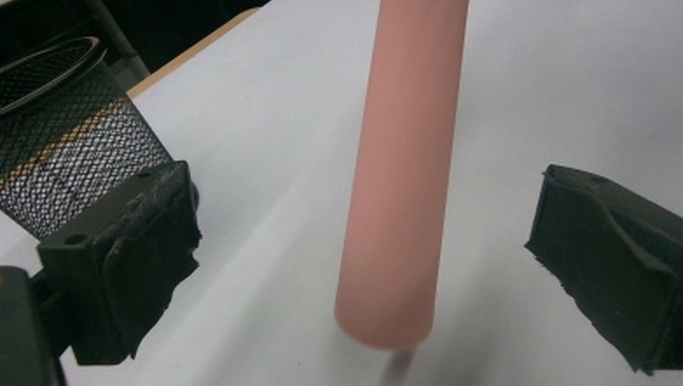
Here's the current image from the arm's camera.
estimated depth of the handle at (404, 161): 11 cm
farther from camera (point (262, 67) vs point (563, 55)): point (262, 67)
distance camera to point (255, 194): 22 cm
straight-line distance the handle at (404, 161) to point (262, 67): 30 cm
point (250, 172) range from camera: 24 cm
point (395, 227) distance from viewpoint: 11 cm
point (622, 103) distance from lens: 20 cm
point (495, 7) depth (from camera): 33 cm
